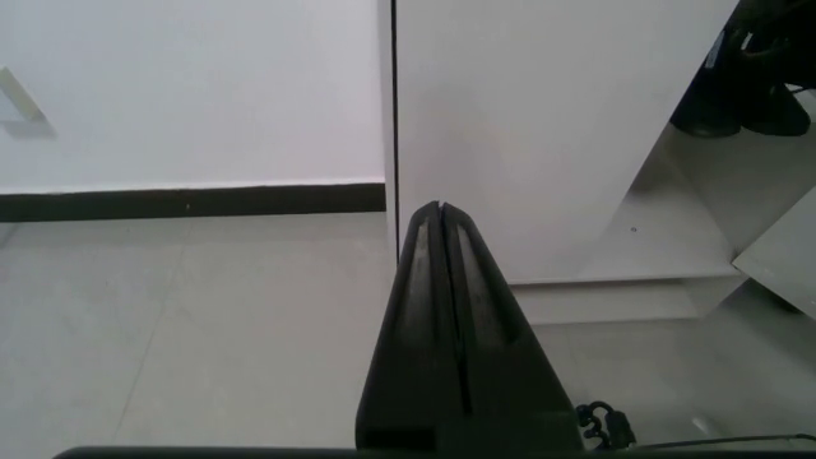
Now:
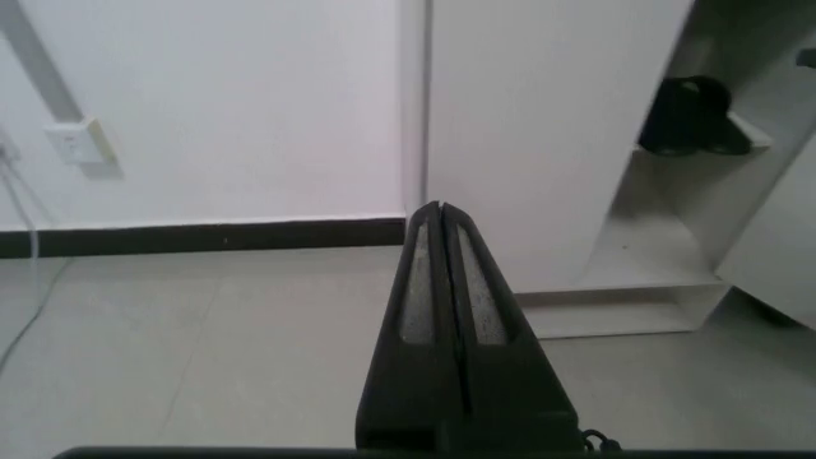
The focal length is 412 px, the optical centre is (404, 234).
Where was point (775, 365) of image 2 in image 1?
[785, 360]
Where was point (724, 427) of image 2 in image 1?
[722, 430]
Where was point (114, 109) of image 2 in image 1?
[25, 54]
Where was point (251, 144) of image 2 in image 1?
[203, 100]
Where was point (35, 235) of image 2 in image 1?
out of view
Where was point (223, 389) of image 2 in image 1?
[184, 379]
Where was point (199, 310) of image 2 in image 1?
[158, 287]
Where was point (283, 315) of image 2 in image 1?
[251, 295]
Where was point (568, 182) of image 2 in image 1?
[576, 172]
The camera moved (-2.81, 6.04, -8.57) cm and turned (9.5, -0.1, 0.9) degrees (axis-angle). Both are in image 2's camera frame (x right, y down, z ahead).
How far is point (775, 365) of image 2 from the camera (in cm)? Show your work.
Match in image 1: (785, 360)
Lens distortion: too large to triangulate
Estimated depth ≈ 62.0 cm
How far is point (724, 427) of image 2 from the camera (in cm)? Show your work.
Match in image 1: (722, 430)
Lens distortion: too large to triangulate
Estimated depth ≈ 55.3 cm
